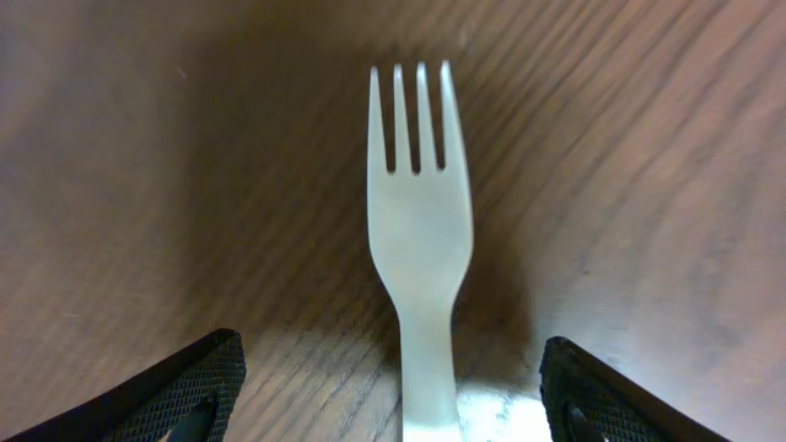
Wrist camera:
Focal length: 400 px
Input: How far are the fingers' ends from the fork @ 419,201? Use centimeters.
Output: 4.0 centimeters.
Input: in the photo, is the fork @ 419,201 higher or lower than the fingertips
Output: Higher.
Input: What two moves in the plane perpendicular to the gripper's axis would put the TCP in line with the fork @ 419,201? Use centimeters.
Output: Right by 0.7 centimeters, then up by 3.4 centimeters.
